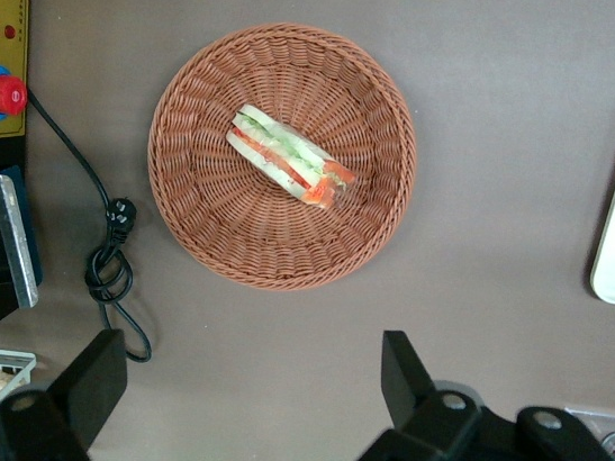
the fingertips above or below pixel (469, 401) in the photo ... Above.
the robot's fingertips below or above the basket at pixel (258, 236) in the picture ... Below.
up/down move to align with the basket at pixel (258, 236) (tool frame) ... Down by 5.9 centimetres.
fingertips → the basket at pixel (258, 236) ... 37.8 centimetres.
